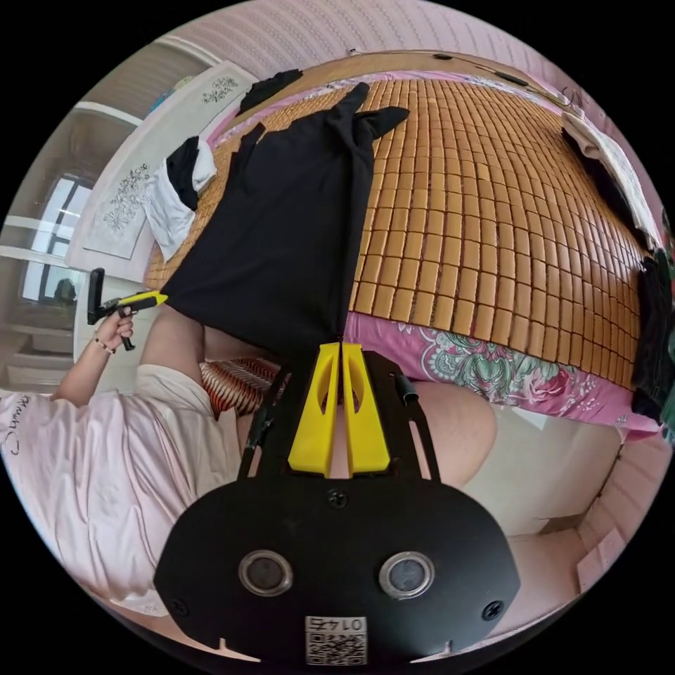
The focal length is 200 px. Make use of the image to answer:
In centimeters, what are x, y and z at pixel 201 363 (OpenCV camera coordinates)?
(-31.3, 4.7, 38.5)

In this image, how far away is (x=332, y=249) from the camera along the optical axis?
10.44 inches

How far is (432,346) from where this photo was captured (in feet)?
0.695

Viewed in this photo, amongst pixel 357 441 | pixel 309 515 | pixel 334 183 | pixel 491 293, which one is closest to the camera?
pixel 309 515

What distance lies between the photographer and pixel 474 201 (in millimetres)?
183

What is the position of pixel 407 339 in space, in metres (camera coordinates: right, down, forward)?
(0.081, -0.004, 0.222)

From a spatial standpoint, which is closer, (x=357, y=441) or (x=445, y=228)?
(x=357, y=441)

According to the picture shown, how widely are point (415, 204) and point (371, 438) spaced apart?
28.4cm

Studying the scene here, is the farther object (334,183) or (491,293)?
(334,183)

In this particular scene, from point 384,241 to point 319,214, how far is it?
0.396ft

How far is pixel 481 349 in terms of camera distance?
0.187 m

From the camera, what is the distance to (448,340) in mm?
203

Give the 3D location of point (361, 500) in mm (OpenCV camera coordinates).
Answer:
(6, 42, 43)

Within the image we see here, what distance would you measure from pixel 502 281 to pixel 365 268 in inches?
6.75

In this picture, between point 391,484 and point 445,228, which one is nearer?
point 391,484

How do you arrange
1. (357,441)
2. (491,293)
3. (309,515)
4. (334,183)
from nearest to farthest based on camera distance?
(309,515), (357,441), (491,293), (334,183)

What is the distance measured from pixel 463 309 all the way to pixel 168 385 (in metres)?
0.498

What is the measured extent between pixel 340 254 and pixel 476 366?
22.8 centimetres

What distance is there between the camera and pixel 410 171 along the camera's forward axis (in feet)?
0.720

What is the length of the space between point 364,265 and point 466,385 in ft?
0.653

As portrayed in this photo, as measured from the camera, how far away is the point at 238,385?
325 millimetres

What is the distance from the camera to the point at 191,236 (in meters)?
0.447

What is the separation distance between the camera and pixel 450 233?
19.9 centimetres
